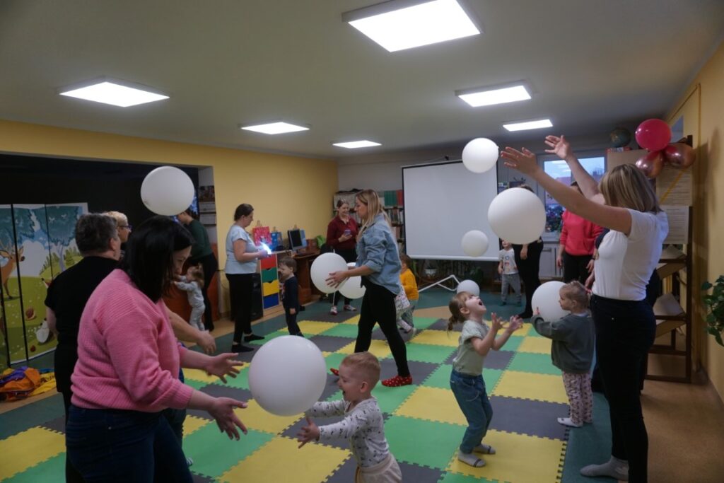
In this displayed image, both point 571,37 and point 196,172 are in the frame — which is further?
point 196,172

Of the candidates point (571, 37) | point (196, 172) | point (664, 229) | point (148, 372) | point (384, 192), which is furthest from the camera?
point (384, 192)

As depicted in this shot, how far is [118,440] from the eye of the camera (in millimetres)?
1389

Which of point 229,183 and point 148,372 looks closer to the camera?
point 148,372

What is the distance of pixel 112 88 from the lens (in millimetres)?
3627

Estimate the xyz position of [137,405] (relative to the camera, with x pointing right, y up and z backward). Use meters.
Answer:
(-0.68, -0.50, -1.39)

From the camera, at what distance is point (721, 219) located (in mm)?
3199

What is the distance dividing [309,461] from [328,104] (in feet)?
10.9

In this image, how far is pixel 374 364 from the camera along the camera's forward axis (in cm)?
194

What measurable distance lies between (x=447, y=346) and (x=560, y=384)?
137 centimetres

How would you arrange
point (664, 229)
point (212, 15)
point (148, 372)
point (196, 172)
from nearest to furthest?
point (148, 372), point (664, 229), point (212, 15), point (196, 172)

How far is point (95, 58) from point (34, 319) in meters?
3.63

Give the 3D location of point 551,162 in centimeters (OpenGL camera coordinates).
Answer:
(332, 139, -803)

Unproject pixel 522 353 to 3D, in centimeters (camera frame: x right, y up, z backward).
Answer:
(159, -111, -456)

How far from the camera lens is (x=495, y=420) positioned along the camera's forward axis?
3164 mm

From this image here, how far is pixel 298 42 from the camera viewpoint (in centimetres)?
290

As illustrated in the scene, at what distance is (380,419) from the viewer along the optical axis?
6.18 ft

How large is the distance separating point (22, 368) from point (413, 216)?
6209 mm

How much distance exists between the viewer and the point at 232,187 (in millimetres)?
7141

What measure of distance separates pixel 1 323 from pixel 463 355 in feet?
16.2

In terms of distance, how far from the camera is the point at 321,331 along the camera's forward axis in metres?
5.74

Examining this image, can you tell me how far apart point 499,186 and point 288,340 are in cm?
709

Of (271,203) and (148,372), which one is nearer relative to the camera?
(148,372)
